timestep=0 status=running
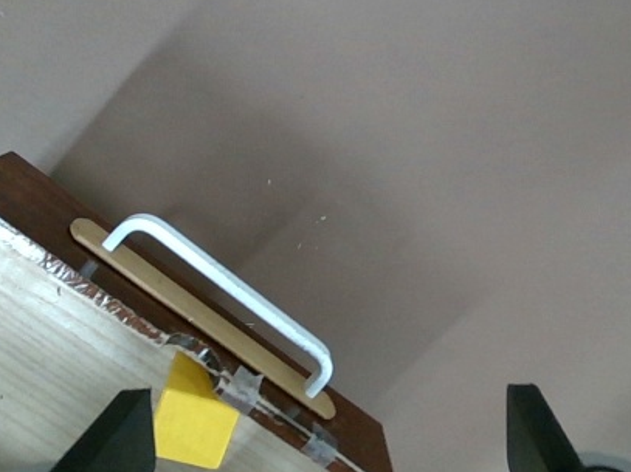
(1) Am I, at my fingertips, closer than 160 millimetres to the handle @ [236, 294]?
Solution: No
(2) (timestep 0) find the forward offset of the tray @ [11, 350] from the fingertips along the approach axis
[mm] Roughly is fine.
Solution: 221
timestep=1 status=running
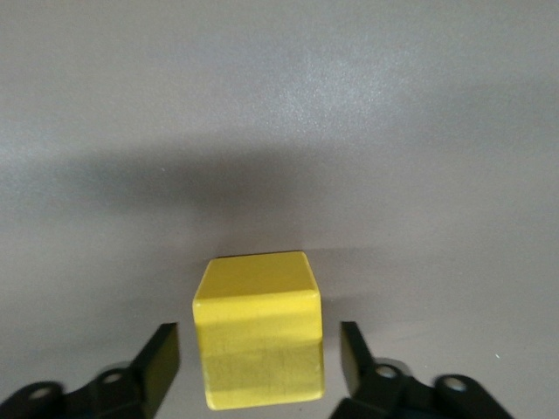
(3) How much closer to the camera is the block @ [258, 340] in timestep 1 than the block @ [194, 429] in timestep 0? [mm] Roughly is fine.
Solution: 240
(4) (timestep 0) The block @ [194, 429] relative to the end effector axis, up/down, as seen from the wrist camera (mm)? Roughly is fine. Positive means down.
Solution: +117
